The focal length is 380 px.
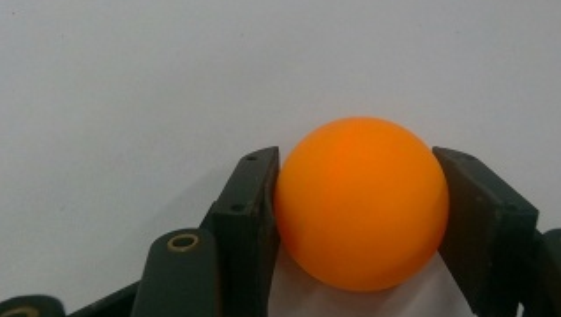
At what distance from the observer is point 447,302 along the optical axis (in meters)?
0.097

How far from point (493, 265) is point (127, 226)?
0.308 ft

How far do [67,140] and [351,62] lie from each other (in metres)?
0.097

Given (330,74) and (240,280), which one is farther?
(330,74)

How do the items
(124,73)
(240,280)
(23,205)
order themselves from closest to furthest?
(240,280), (23,205), (124,73)

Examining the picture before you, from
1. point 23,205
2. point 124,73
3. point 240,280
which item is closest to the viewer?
point 240,280

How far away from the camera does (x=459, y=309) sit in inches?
3.76

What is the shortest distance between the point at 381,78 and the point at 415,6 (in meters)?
0.040

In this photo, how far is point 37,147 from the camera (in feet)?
0.413

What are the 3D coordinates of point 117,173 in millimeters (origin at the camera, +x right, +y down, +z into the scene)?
(-49, 5, 120)

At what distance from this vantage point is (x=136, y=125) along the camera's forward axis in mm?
128

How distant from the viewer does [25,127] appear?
0.426 ft

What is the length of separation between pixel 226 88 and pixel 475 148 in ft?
0.278

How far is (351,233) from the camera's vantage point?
71mm

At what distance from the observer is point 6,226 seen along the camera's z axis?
0.374 ft

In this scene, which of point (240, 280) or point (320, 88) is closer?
point (240, 280)

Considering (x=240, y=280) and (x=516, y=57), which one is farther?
(x=516, y=57)

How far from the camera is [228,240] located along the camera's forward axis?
74 mm

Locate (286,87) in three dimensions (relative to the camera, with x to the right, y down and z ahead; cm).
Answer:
(0.2, -2.4, 13.3)

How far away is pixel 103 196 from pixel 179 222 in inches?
0.97

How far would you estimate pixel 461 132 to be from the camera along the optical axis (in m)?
0.121

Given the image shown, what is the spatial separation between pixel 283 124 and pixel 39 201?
0.075m

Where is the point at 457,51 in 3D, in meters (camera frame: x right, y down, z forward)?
(0.066, -0.040, 0.137)
